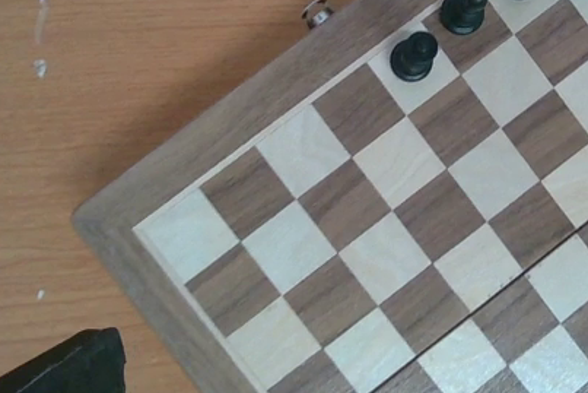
- my fingertips and the board at pixel (364, 252): how far apart? In mm, please. Tell me briefly.
- 158 mm away.
